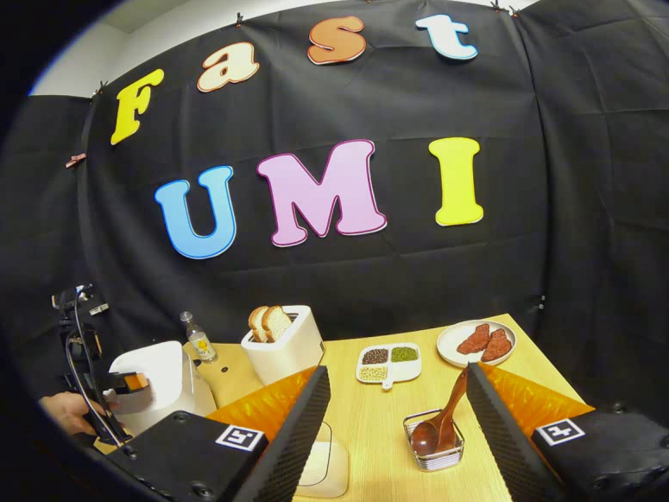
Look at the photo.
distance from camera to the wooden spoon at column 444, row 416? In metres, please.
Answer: Approximately 0.309 m
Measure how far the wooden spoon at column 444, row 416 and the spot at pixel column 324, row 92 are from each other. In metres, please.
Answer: Approximately 0.946 m
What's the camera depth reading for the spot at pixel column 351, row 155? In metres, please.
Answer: Approximately 0.773 m
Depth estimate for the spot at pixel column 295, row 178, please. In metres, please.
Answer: Approximately 0.807 m
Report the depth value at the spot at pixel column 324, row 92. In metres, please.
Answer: Approximately 0.729 m
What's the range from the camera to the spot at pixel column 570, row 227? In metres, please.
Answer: Approximately 0.667 m
